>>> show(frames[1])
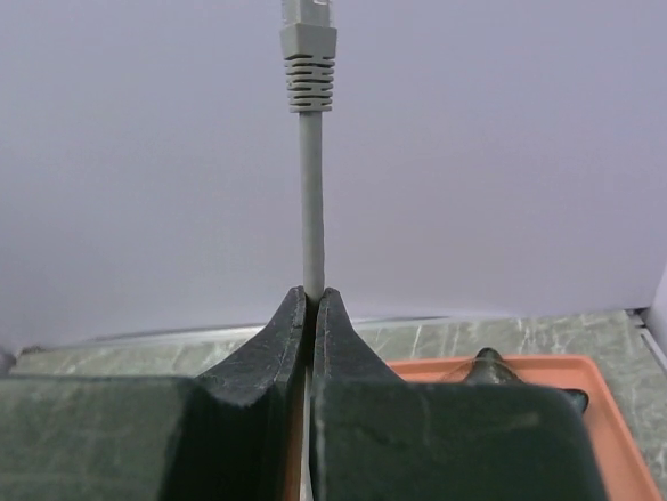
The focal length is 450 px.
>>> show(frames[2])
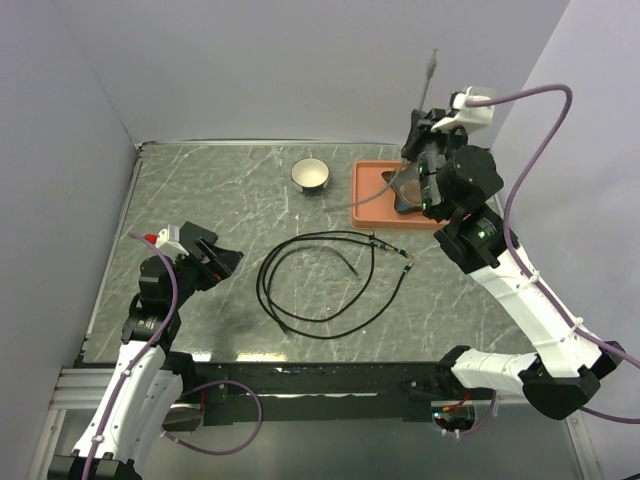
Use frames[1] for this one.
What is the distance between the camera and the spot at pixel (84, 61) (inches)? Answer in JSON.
{"value_in": 20.9}
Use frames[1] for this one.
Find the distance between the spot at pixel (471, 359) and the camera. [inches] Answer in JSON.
{"value_in": 26.0}
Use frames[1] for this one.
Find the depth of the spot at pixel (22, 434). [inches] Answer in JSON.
{"value_in": 1.2}
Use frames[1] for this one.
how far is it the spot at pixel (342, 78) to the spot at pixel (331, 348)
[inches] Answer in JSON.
{"value_in": 19.1}
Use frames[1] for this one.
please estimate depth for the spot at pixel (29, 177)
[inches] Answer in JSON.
{"value_in": 25.3}
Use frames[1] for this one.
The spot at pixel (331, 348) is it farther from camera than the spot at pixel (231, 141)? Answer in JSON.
{"value": false}
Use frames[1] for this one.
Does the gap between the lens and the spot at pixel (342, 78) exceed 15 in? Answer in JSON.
{"value": true}
